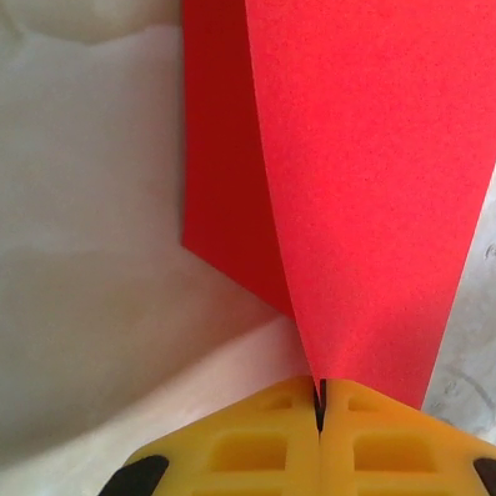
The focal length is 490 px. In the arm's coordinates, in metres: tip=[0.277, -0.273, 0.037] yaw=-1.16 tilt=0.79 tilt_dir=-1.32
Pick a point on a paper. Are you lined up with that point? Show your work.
Paper: at (399, 146)
Spot straight below the gripper: (246, 341)
Gap right in the picture ≈ 0.045 m
Gap up in the picture ≈ 0.033 m
Picture right, in the arm's axes = (cos(yaw), sin(yaw)) = (cos(-1.16), sin(-1.16)) = (0.399, -0.917)
Picture up, in the arm's axes = (-sin(yaw), cos(yaw)) = (0.917, 0.399)
Move = gap right × picture right + gap up × picture up = 0.045 × (0.399, -0.917) + 0.033 × (0.917, 0.399) = (0.048, -0.028) m
New position = tip + move = (0.277, -0.273) + (0.048, -0.028) = (0.325, -0.301) m
Length of the move = √(0.048² + (-0.028)²) = 0.056 m
Lined up (within 0.02 m)? 0.056 ≥ 0.02, so no
